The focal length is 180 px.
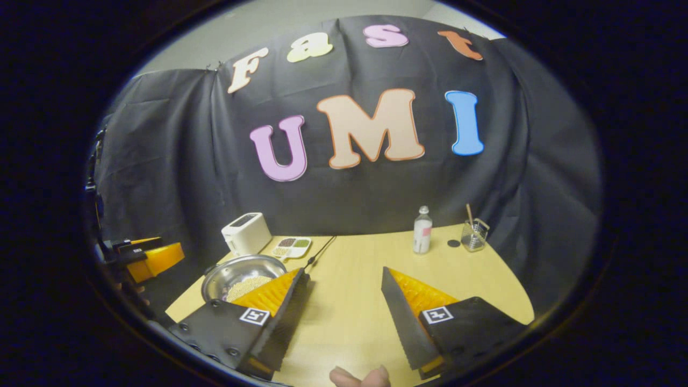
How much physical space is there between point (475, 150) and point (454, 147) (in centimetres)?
10.9

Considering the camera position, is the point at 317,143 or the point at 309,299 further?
the point at 317,143

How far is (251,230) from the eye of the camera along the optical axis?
61.9 centimetres

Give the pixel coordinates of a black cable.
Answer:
(311, 259)

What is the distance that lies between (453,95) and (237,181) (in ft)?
3.285

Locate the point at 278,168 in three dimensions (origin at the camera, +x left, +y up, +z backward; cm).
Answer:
(27.0, 13.4, -65.1)

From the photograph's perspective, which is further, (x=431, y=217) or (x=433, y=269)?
(x=431, y=217)

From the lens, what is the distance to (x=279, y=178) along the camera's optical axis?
668 mm

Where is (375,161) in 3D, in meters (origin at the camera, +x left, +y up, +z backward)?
(-0.113, 0.148, -0.602)

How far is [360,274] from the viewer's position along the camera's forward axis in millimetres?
497

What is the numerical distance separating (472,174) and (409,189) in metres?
0.291

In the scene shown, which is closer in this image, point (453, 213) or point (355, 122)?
point (355, 122)

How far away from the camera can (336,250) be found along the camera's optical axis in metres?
0.651

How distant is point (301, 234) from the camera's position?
77.3 cm

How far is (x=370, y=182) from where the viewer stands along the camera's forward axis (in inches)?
25.12

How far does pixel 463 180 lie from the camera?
1.888 feet

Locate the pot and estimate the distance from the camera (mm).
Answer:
(242,274), 453 mm

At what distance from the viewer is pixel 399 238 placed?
0.657 m

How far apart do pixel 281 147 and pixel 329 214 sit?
37.1 cm
